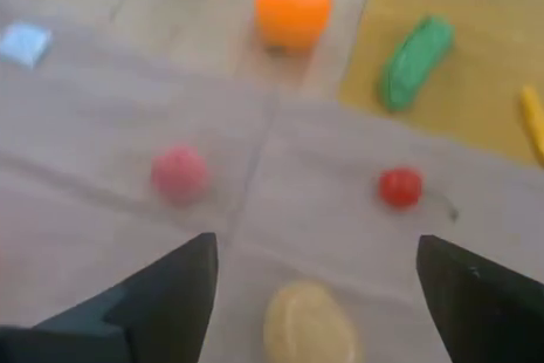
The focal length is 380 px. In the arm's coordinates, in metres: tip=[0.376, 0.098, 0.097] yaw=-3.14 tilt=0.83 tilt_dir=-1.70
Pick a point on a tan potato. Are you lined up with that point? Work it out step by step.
Tan potato: pixel (310, 337)
Going straight down, the gripper lands at: (279, 309)
Offset right in the picture ≈ 0.012 m
Offset up in the picture ≈ -0.013 m
Picture right, in the arm's axes = (cos(yaw), sin(yaw)) = (cos(-3.14), sin(-3.14)) = (-1.000, -0.002)
Picture up, in the arm's axes = (-sin(yaw), cos(yaw)) = (0.002, -1.000)
Move = offset right · picture right + offset up · picture up = 0.012 · (-1.000, -0.002) + (-0.013) · (0.002, -1.000) = (-0.012, 0.013) m
New position = tip + move = (0.376, 0.098) + (-0.012, 0.013) = (0.364, 0.111) m
Distance to move = √((-0.012)² + 0.013²) = 0.018 m
Lined up (within 0.02 m)? 0.018 < 0.02, so yes
